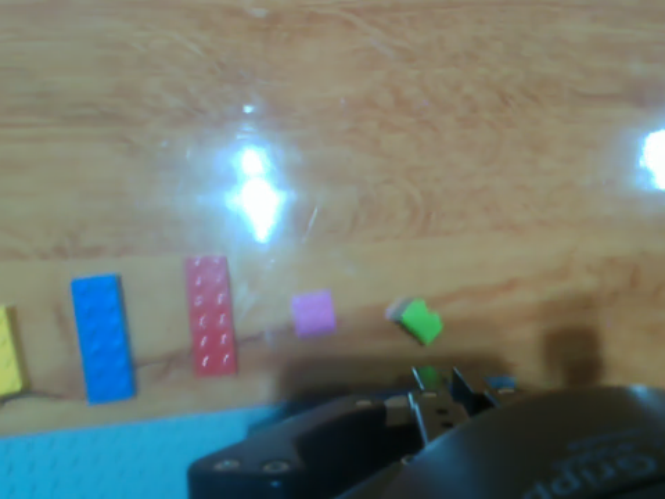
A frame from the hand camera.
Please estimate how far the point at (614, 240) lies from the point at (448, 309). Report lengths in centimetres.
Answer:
I'd say 8.1 centimetres.
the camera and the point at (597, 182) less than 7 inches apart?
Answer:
no
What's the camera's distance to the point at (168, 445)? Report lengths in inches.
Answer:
I'd say 9.7 inches.
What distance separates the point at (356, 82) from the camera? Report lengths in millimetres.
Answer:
Approximately 264 millimetres.
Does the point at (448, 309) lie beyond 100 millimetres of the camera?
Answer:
yes
